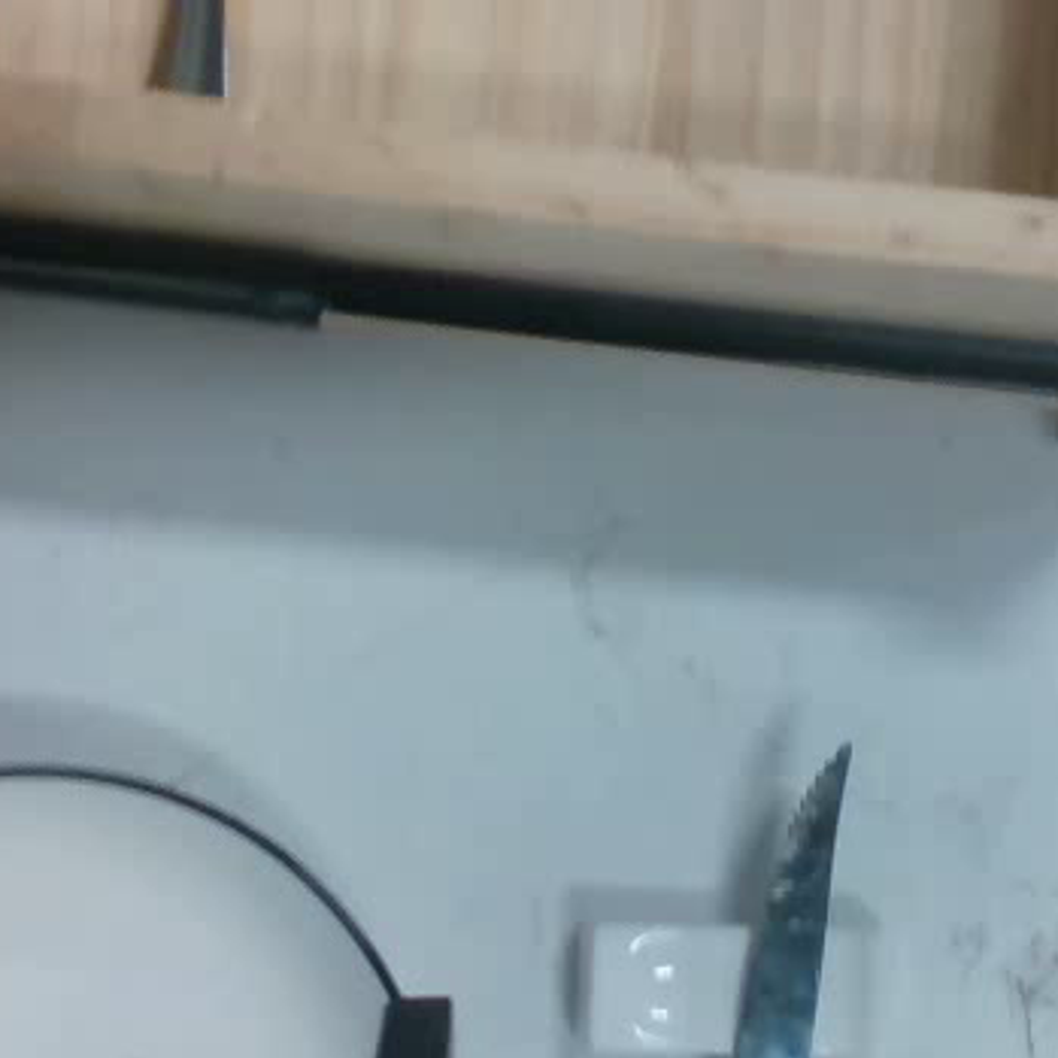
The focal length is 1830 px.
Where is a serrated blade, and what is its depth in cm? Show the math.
Location: (783, 971)
Edge pixels: (739, 1032), (811, 1041)
Apparent span = sqrt((811 - 739)^2 + (1041 - 1032)^2) = 73 px
Physical span: about 1.6 cm
Depth = focal length * physical span / apparent span = 1830 * 1.6 / 73 = 40.1 cm
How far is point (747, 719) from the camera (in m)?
0.436
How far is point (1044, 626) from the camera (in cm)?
44.1
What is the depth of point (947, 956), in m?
0.436
